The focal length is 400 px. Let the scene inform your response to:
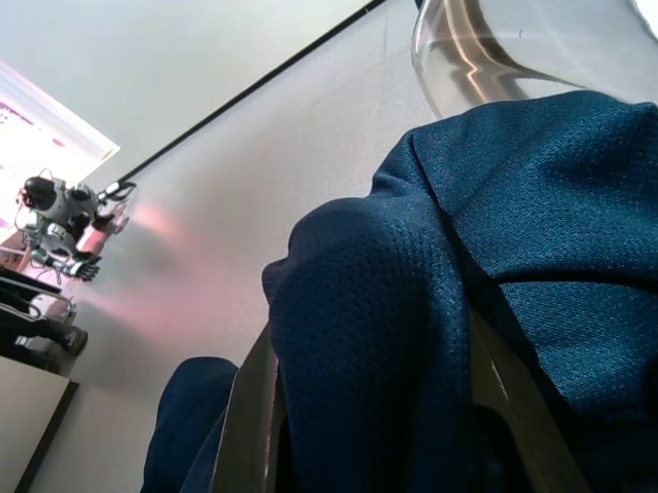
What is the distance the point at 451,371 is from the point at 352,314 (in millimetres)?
21

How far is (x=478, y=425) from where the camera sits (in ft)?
0.225

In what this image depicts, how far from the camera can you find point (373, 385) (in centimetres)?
6.8

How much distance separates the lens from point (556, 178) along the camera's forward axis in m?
0.104

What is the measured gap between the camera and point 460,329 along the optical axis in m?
0.073

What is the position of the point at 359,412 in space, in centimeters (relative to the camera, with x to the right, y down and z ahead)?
(0.5, 2.8, 6.8)

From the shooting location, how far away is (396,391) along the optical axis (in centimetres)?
7.0

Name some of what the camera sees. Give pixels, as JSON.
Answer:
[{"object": "cloth", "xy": [411, 309]}]

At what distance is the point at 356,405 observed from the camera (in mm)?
68

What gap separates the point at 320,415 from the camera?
0.069 metres

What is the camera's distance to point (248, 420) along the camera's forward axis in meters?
0.070

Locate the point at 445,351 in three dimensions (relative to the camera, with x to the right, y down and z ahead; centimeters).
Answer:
(2.1, 1.9, 7.2)

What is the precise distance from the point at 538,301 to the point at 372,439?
54mm
